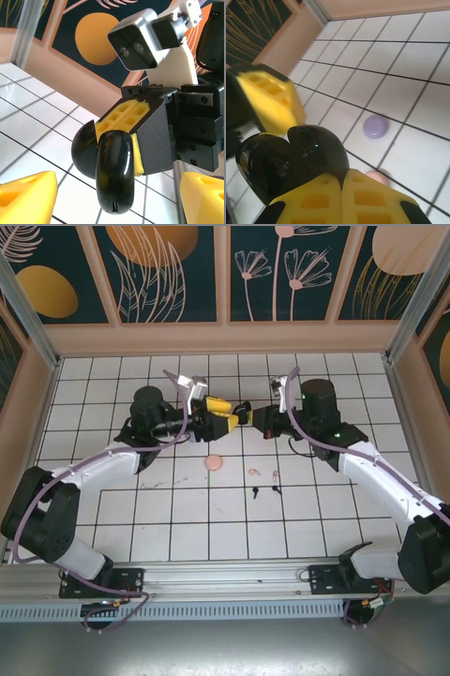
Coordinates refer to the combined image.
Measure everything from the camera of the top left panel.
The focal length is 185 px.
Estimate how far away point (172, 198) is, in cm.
51.5
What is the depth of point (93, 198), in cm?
39.1
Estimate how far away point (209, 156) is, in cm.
14.3
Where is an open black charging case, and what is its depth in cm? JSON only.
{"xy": [115, 177], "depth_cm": 8.5}
